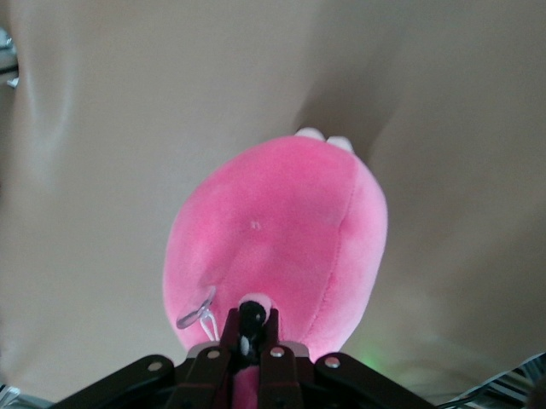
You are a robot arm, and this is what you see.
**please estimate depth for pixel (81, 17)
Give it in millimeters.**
Seen from the camera, pixel (81, 17) lies at a depth of 461 mm.

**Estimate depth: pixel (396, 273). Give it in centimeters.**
The estimated depth of pixel (396, 273) from the camera is 66 cm.

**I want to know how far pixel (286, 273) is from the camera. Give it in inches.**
The distance between the lens and pixel (286, 273) is 6 in.

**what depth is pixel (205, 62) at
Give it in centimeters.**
Pixel (205, 62) has a depth from the camera of 48 cm.

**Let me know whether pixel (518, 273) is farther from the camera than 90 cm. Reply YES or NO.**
NO.

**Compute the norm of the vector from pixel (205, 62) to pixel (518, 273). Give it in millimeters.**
The segment joining pixel (205, 62) and pixel (518, 273) has a length of 676 mm.

